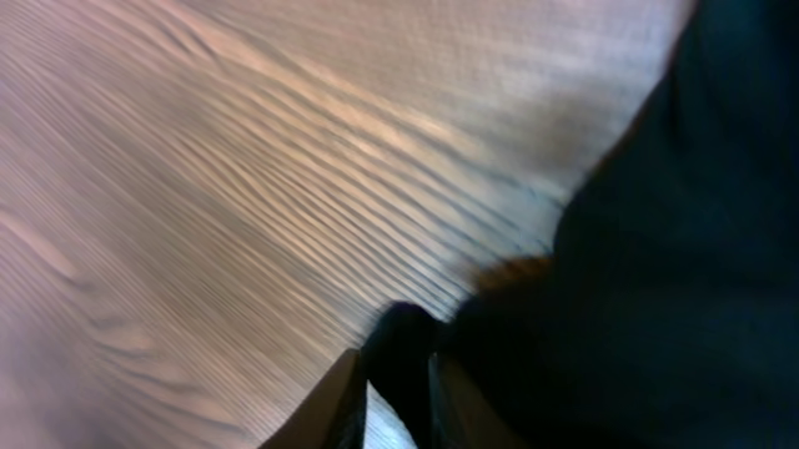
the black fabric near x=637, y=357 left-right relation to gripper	right
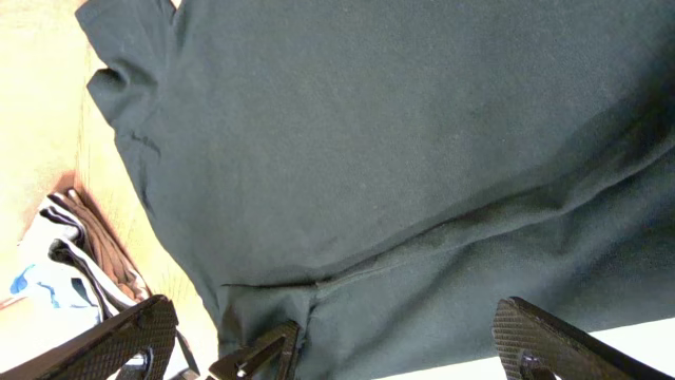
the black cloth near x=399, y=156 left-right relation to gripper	right
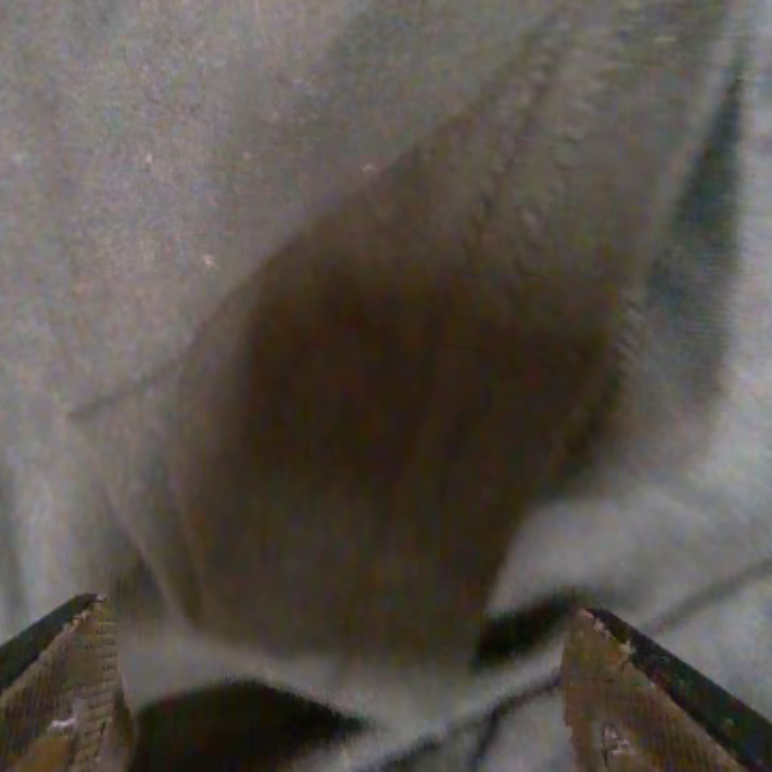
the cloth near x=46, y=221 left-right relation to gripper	left
